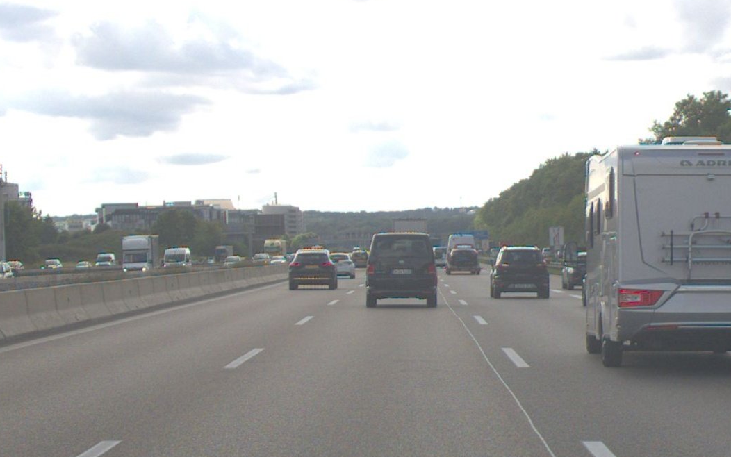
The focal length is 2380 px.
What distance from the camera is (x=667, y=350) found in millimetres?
29410

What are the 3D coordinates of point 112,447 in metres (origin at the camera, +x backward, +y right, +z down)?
(-17.73, -1.88, 1.62)

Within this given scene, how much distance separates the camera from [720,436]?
1864cm

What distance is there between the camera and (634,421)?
66.7 feet

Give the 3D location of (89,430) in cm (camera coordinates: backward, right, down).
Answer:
(-1933, -223, 163)

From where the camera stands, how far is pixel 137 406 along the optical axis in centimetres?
2227

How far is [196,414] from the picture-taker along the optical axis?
2113 centimetres

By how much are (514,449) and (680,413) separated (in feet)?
13.7

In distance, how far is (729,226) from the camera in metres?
27.0

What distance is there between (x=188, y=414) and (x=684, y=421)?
4384 millimetres

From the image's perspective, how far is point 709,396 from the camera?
77.2ft

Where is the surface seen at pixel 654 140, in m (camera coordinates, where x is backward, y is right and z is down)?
(-27.23, 3.31, -1.00)

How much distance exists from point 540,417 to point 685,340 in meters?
6.92

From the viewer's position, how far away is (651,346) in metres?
28.7

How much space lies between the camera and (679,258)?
1068 inches
